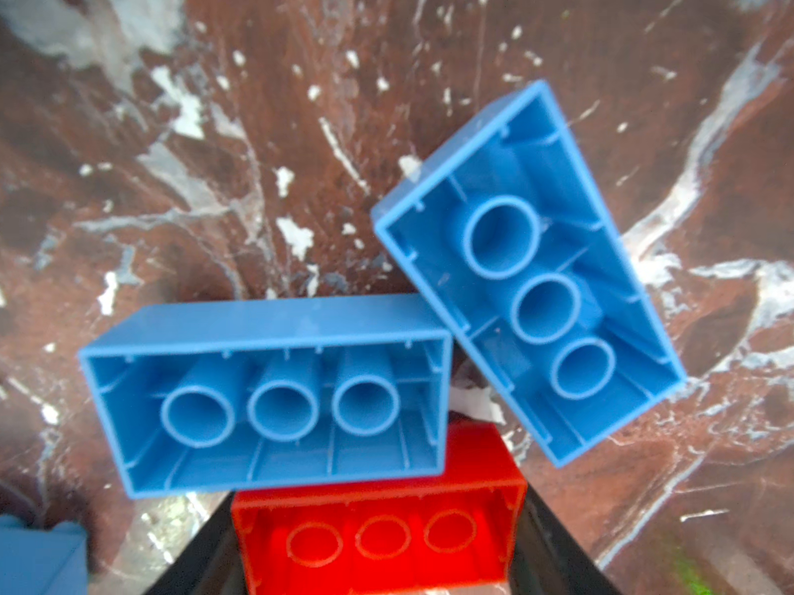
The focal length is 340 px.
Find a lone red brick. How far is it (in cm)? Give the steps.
Pixel: (380, 537)
Edges: (235, 526), (523, 499)
Size in pixels = √((523 - 235)² + (526 - 499)²) = 289 px
True size ≈ 6.4 cm
Distance from the camera = focal length × true size / size in pixels = 340 × 6.4 / 289 = 7.5 cm
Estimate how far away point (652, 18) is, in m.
0.067
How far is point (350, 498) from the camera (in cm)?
7.0
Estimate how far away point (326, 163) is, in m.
0.071
